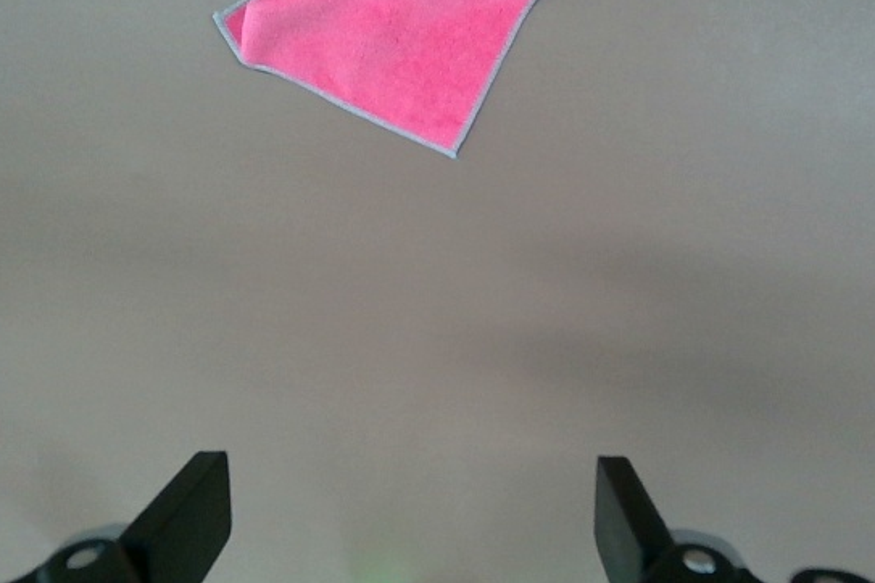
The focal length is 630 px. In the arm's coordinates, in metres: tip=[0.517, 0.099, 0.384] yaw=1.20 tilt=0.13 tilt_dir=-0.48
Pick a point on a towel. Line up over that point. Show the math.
Towel: pixel (400, 29)
Where the gripper would land: (449, 200)
Error right in the picture ≈ -0.036 m
Error up in the picture ≈ 0.139 m
Picture right, in the arm's axes = (cos(yaw), sin(yaw)) = (cos(1.20), sin(1.20)) = (0.362, 0.932)
Picture up, in the arm's axes = (-sin(yaw), cos(yaw)) = (-0.932, 0.362)
Move = error right × picture right + error up × picture up = -0.036 × (0.362, 0.932) + 0.139 × (-0.932, 0.362) = (-0.143, 0.017) m
Target = tip + move = (0.517, 0.099) + (-0.143, 0.017) = (0.374, 0.116) m
Length of the move = √((-0.143)² + 0.017²) = 0.144 m
Already lined up (within 0.02 m)? 0.144 ≥ 0.02, so no
